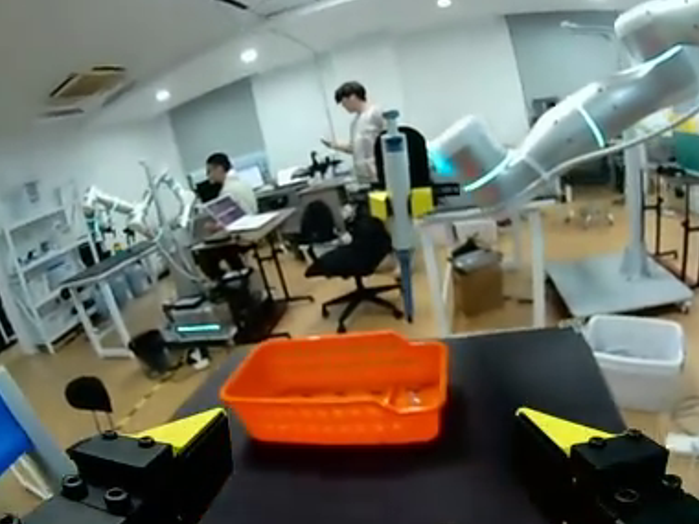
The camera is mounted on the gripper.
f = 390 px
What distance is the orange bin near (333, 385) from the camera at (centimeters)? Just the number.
60
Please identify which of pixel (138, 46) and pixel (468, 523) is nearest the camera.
pixel (468, 523)
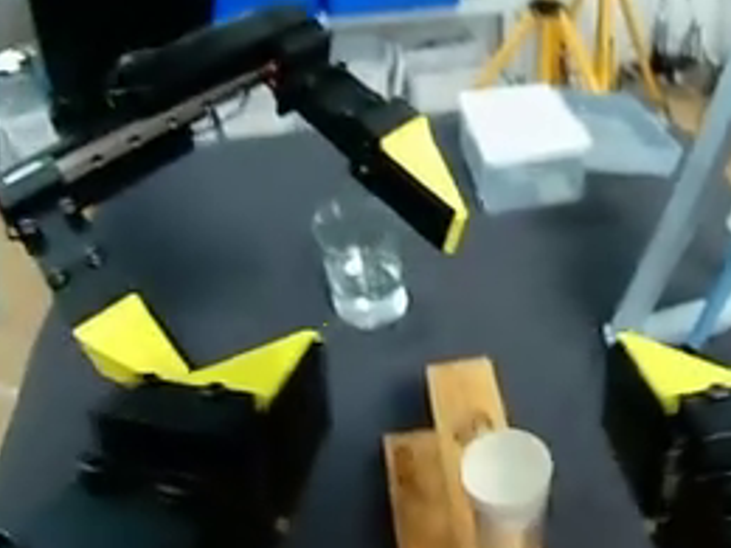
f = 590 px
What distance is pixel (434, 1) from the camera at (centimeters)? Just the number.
162
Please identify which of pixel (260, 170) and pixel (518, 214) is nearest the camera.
pixel (518, 214)
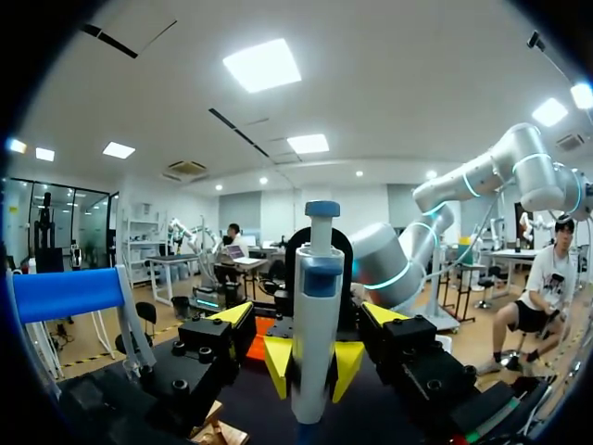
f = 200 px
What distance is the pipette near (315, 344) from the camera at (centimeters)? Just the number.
9
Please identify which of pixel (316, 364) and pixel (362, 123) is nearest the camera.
pixel (316, 364)
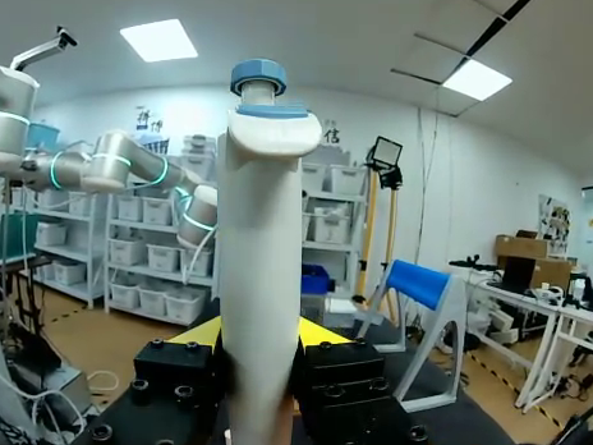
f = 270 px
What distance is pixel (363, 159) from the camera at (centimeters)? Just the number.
279
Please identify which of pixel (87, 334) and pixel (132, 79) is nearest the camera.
pixel (87, 334)
